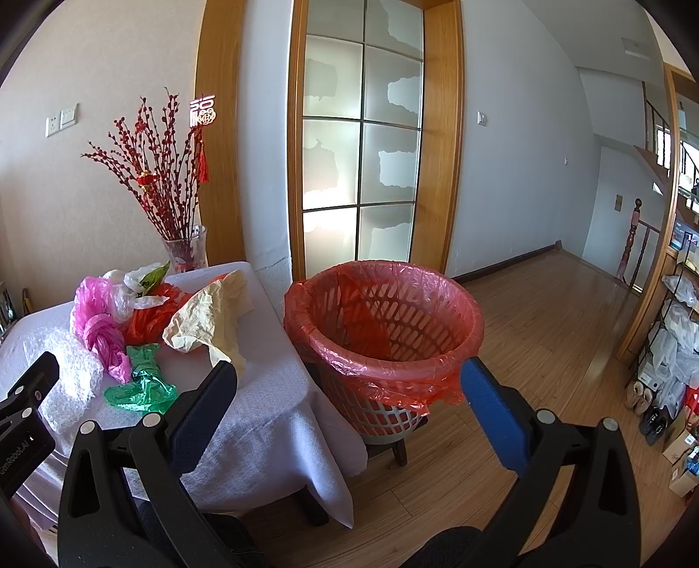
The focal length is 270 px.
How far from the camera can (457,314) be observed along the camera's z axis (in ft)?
1.436

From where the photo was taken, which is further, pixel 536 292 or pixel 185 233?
pixel 536 292

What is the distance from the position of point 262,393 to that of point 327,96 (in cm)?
144.4

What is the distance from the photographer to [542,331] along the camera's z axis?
1424 millimetres

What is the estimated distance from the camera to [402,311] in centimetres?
55.0

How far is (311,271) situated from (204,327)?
137.4 centimetres

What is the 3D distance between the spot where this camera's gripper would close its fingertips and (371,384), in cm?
19.5

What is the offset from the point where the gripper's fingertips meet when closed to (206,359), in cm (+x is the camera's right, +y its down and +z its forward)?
(-17.6, 5.6, 16.0)

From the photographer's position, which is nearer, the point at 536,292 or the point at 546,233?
the point at 536,292

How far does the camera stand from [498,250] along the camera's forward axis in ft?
6.844

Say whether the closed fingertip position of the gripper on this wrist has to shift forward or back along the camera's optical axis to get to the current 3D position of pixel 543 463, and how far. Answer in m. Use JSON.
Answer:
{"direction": "back", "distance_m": 0.086}

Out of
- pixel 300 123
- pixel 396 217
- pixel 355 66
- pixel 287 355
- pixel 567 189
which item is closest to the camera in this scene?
pixel 287 355

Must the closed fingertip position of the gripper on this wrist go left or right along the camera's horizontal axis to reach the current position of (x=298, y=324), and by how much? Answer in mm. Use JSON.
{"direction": "left", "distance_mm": 69}

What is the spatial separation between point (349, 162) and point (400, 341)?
1.189m

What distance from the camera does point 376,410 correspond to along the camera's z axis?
1.184ft

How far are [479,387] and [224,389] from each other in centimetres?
9.8

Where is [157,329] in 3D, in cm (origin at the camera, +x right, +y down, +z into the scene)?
(-25.7, 6.1, 29.2)

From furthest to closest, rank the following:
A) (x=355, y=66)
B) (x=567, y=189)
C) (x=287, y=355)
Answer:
(x=567, y=189)
(x=355, y=66)
(x=287, y=355)

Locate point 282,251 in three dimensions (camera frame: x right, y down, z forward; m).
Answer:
(-0.294, -0.145, 1.153)

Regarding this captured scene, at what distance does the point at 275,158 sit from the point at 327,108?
1.758 ft

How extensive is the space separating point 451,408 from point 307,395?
0.964 m

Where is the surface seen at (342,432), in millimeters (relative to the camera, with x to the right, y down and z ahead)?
(-9, 201, 326)

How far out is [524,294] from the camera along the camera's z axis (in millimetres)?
1855

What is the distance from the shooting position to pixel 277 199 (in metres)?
1.043

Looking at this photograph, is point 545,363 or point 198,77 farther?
point 545,363

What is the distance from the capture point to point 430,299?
0.499 meters

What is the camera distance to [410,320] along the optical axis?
1.794ft
